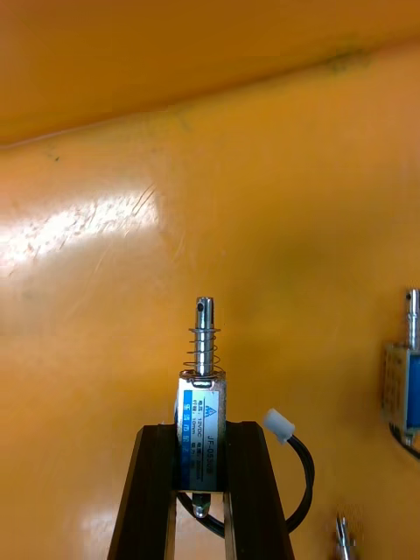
Camera distance of pixel x=182, y=190? [metres]
0.136 m
How far does the camera sit from pixel x=400, y=34? [metres]
0.127 m
What's the camera's distance to pixel x=210, y=184? [metres]
0.136 m
Please tell me the depth of pixel x=164, y=93 as seen from the camera. [metres]
0.125 m
How far is pixel x=210, y=184 located from pixel x=182, y=190? [metres]
0.011 m
